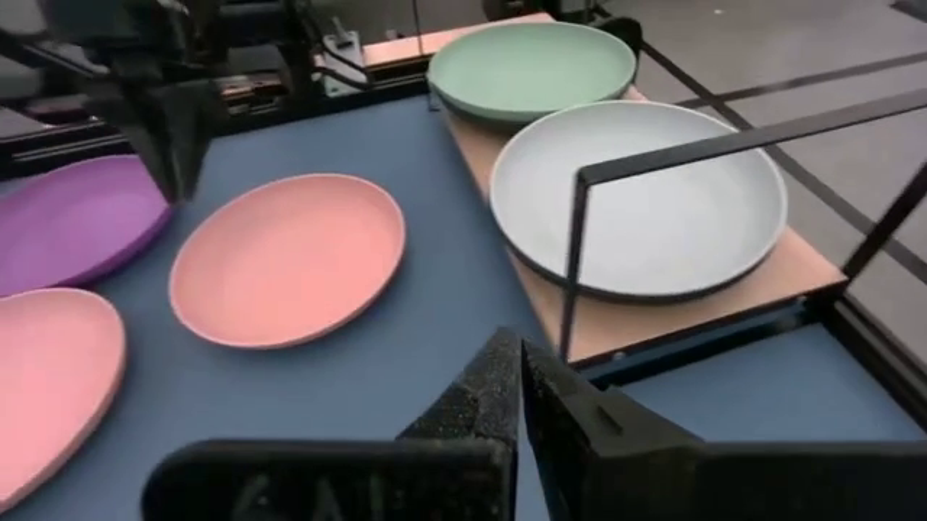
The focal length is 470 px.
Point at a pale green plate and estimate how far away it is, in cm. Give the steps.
Location: (519, 71)
Edges: (429, 73), (633, 73)
Size in the image = 633 - 429 = 204 px
True size ≈ 19.0 cm
Depth = focal length × true size / size in the image = 470 × 19.0 / 204 = 43.8 cm
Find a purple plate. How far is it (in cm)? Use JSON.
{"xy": [81, 217], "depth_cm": 47.3}
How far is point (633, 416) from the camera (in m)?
0.065
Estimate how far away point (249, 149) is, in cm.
53.6
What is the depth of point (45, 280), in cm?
41.4
